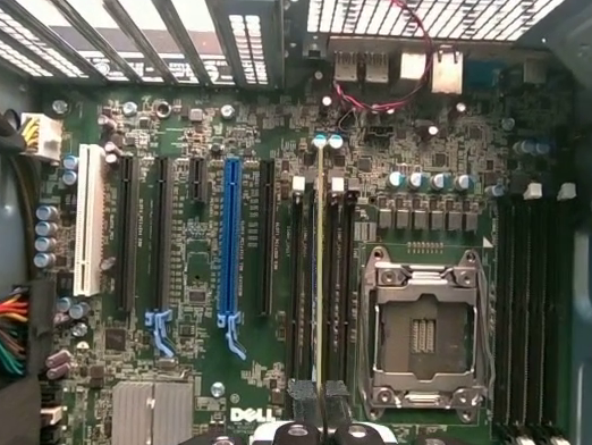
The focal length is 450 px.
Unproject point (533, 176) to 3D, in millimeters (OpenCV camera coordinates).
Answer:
(147, -28, 273)

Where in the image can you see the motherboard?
(194, 274)

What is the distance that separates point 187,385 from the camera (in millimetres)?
263

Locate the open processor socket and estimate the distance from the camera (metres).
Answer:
(424, 335), 0.268 metres

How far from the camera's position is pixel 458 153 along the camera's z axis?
10.75 inches

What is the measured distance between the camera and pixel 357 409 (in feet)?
0.876

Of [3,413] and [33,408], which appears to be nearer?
[3,413]

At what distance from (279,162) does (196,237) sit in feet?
0.220

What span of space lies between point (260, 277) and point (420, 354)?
0.349 ft

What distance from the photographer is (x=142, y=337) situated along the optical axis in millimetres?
266

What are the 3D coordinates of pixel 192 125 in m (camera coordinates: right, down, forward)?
(-0.063, -0.059, 0.270)

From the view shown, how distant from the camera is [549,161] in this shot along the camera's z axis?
10.79 inches

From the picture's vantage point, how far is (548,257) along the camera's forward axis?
0.271 m

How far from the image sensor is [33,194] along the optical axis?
0.262 metres

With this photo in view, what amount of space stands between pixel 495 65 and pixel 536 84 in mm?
26

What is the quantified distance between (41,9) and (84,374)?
0.197 meters

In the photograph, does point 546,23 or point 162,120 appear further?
point 162,120

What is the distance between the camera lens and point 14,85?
0.824 ft

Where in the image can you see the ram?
(322, 261)

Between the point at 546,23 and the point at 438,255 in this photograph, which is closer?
the point at 546,23
